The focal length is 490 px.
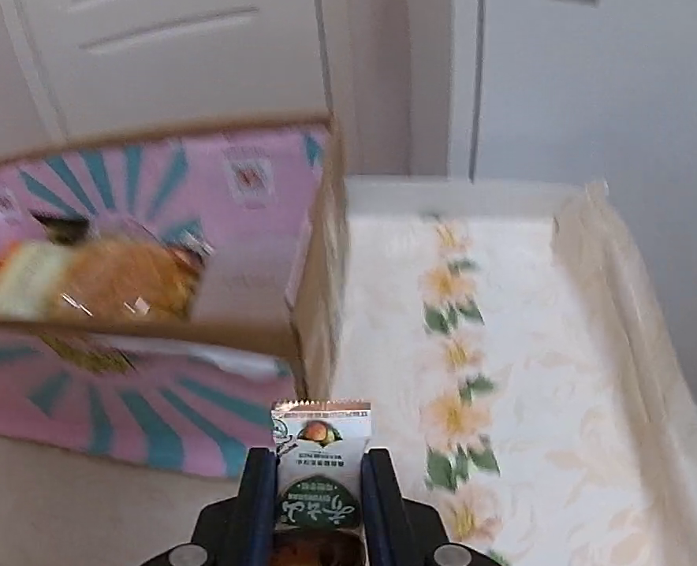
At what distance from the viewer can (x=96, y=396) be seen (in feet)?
0.628

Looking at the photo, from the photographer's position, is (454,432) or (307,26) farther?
(307,26)

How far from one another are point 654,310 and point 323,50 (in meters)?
0.996

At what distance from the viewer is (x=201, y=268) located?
287 millimetres

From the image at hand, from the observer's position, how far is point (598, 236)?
0.274 meters

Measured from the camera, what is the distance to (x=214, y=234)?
1.062 ft

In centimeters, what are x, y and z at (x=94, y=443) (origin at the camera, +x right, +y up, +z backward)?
(-13.5, -8.2, -22.1)

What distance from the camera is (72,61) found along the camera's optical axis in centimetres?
101.9

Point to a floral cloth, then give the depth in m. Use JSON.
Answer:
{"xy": [534, 402], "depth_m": 0.240}

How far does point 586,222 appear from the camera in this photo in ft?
0.939

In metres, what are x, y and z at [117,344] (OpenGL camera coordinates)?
(-0.084, -0.021, -0.161)

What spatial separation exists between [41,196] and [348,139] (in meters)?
0.942

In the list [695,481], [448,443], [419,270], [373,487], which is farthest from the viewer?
[419,270]

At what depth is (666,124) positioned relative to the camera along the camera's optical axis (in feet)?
0.995

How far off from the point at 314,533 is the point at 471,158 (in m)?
0.308

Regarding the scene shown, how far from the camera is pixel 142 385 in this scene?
7.09 inches

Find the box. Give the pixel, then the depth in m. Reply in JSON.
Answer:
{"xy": [305, 310], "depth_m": 0.167}

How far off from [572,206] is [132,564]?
341mm

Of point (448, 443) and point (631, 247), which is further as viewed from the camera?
point (631, 247)
